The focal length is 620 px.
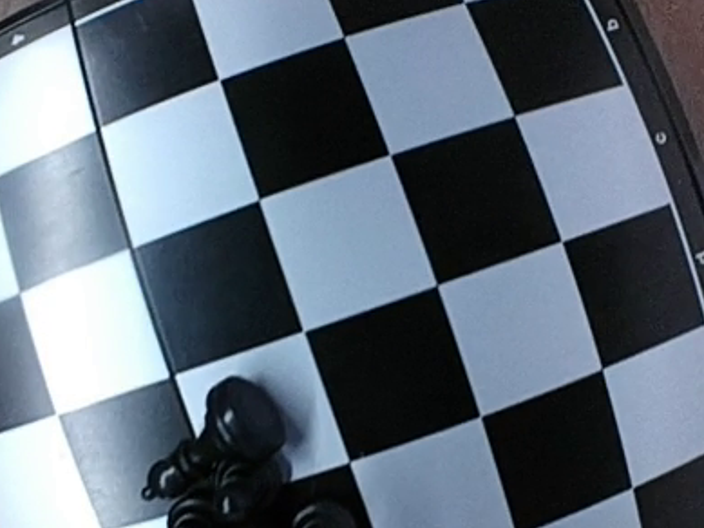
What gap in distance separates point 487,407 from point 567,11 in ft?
0.330

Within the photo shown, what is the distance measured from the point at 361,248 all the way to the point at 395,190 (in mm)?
15

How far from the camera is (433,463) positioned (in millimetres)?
134

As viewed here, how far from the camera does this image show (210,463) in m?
0.125

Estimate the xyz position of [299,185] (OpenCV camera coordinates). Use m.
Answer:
(-0.012, -0.018, 0.139)

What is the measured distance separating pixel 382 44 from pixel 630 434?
0.111 meters

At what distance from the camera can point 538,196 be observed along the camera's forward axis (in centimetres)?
13.9

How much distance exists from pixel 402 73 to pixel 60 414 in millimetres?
116

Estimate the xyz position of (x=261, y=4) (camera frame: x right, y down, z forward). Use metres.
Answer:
(-0.022, -0.065, 0.143)

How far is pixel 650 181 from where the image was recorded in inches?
5.49

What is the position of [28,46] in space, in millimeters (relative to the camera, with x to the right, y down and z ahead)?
(-86, -60, 142)

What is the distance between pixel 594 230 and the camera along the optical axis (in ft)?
0.454

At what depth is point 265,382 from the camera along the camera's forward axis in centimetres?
13.6

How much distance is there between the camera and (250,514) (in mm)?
122

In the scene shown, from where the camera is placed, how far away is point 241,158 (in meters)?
0.139

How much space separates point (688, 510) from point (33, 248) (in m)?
0.179

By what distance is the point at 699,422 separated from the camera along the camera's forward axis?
135 mm

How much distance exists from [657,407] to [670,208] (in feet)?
0.161
